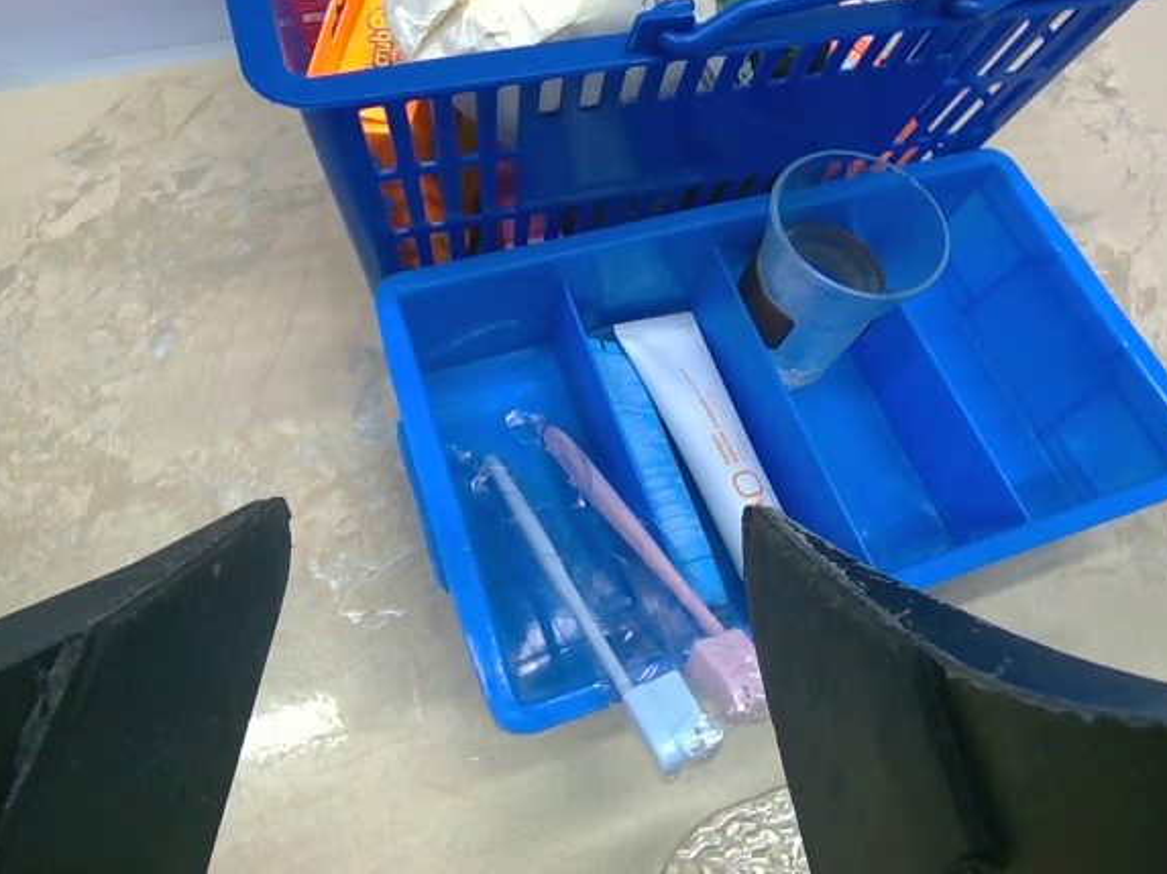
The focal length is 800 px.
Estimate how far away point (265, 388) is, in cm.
41.6
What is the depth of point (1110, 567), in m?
0.42
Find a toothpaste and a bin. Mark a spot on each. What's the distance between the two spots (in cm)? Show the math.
Toothpaste: at (691, 416), depth ≈ 40.1 cm
Bin: at (1074, 406), depth ≈ 41.4 cm
Gap in the image plane ≈ 20.5 cm
Depth gap = 41.4 − 40.1 = 1.3 cm
Total distance = √(gap in the image plane² + depth gap²) = √(20.5² + 1.3²) = 20.5 cm
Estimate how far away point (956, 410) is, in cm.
38.3
